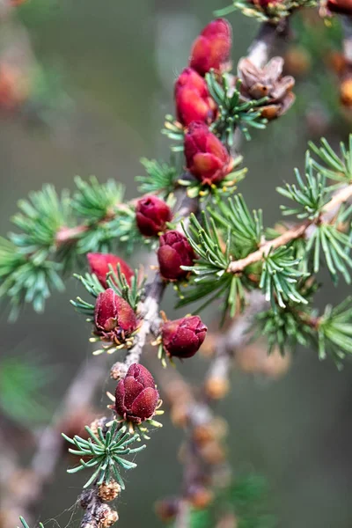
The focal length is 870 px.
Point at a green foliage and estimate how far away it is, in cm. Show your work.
Position in the image: (105, 453)
Opposite edges: (67, 470), (145, 445)
Size in pixels = sqrt((145 - 67)^2 + (470 - 445)^2) = 82 px
Physical size: about 1.6 cm
Depth = focal length * physical size / size in pixels = 870 * 1.6 / 82 = 17.0 cm
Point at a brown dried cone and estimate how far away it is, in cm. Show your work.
Position in the image: (267, 85)
Opposite edges: (242, 59), (288, 109)
Size in pixels = sqrt((288 - 242)^2 + (109 - 59)^2) = 68 px
Physical size: about 1.6 cm
Depth = focal length * physical size / size in pixels = 870 * 1.6 / 68 = 20.5 cm
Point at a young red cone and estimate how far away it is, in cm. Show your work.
Position in the image: (206, 155)
Opposite edges: (191, 124), (218, 182)
Size in pixels = sqrt((218 - 191)^2 + (182 - 124)^2) = 64 px
Physical size: about 1.4 cm
Depth = focal length * physical size / size in pixels = 870 * 1.4 / 64 = 19.0 cm
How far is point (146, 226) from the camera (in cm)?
19.7
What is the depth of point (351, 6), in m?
0.207
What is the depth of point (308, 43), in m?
0.300
